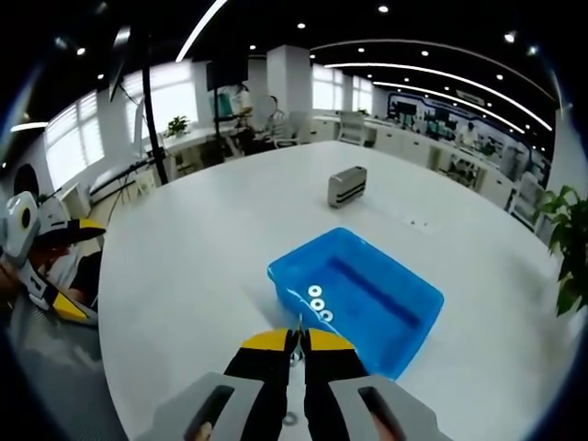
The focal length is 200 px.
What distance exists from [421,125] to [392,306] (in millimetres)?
5667

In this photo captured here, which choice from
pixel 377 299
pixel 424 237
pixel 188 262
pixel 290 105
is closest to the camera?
pixel 377 299

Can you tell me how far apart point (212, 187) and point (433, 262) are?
0.55 m

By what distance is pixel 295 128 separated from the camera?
2072 mm

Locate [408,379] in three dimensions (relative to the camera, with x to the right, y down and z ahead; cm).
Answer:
(11.7, 15.0, 13.6)

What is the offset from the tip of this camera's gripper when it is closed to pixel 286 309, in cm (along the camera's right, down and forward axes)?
(-1.6, 2.4, 9.3)

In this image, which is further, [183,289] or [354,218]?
[354,218]

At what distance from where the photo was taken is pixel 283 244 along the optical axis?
0.31m

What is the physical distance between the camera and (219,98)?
1329mm

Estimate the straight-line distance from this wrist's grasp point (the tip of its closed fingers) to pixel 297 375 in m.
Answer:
0.08

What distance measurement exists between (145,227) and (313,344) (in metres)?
0.46

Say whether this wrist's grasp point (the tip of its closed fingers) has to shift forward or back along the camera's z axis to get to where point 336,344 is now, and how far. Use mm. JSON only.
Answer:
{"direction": "back", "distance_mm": 44}

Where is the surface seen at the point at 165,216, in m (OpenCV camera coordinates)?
(-0.313, -0.047, 0.390)

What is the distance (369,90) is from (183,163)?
6.00m

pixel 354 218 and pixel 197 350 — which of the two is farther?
pixel 354 218

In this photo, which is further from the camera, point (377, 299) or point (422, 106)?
point (422, 106)

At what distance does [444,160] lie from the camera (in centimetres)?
283.3

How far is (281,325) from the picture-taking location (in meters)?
0.20

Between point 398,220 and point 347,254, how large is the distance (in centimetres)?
18.8

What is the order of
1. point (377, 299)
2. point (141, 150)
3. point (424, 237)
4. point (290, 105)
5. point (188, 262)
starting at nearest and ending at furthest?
point (377, 299), point (188, 262), point (424, 237), point (141, 150), point (290, 105)

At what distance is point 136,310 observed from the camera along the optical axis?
0.634 feet

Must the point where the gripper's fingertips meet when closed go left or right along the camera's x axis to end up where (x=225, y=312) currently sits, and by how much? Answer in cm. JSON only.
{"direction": "left", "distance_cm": 8.9}

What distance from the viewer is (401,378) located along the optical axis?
140 mm

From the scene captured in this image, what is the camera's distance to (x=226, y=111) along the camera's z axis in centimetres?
140.3

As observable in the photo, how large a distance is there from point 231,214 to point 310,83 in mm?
4614

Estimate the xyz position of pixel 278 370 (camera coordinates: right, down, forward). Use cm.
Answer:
(-0.7, 5.2, 6.2)

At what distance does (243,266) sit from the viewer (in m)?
0.27
